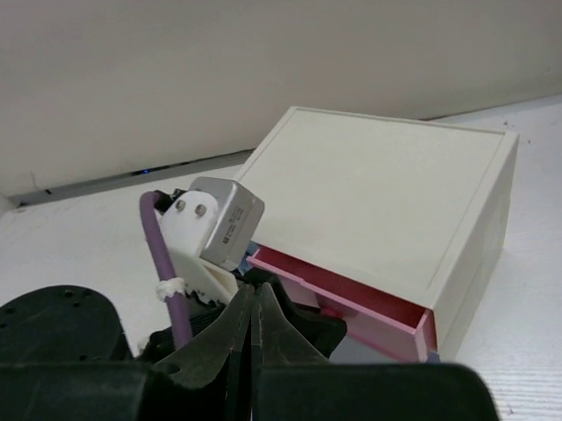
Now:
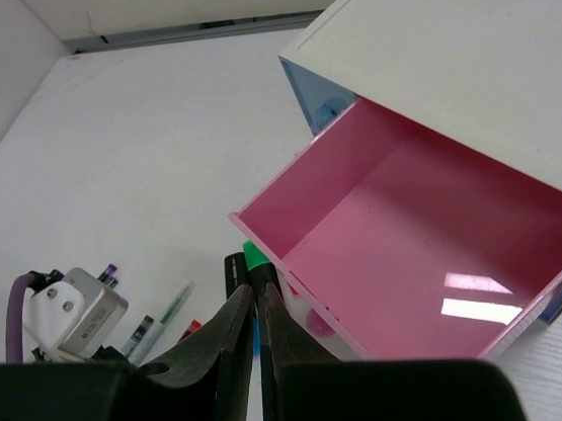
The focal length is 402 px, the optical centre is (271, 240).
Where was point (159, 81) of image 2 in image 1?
[103, 224]
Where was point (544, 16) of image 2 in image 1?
[366, 179]
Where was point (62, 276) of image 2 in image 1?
moved
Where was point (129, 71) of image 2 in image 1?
[74, 218]
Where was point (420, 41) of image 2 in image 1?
[296, 200]
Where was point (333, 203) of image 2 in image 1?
hidden
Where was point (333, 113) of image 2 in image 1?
[248, 251]
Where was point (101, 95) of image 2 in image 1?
[50, 242]
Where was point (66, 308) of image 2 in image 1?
moved
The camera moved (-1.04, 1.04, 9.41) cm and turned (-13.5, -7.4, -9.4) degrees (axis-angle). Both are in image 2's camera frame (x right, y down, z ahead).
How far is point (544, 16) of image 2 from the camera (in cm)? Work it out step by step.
Same point in image 1: (366, 179)
Lens distortion: small
With the camera's turn undone = (366, 179) rotated by (13.5, 7.4, 9.4) degrees = (449, 95)
Disparity in x = 449 − 544 = -95 px
Pixels from centre = 449 − 271 = 178 px
Depth = (focal length × move right − pixels from centre × move ahead) / disparity = (402 × (-1.04) − 178 × 9.41) / (-95) = (-418.08 − 1674.98) / (-95) = -2093.06 / (-95) = 22.0 cm
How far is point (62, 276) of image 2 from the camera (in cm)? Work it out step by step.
Same point in image 1: it moved, so can't triangulate
Estimated depth ≈ 24.5 cm
